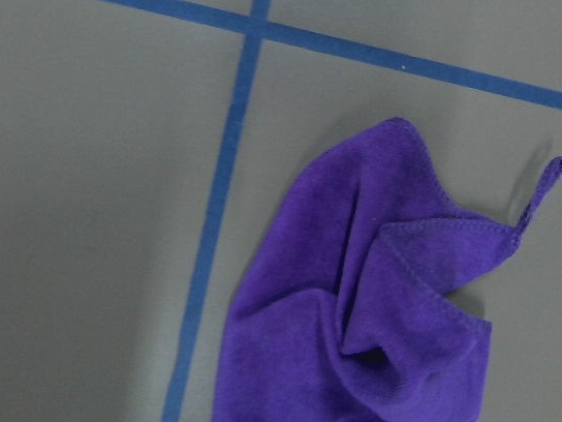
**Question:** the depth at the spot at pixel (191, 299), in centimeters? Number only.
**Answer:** 27.2

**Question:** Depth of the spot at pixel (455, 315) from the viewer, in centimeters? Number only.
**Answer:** 21.9

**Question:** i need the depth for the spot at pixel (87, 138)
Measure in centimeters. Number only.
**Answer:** 25.9

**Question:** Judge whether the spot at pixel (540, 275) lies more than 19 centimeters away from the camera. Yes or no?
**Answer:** Yes.

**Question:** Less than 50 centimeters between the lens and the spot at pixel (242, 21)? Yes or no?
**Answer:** Yes.

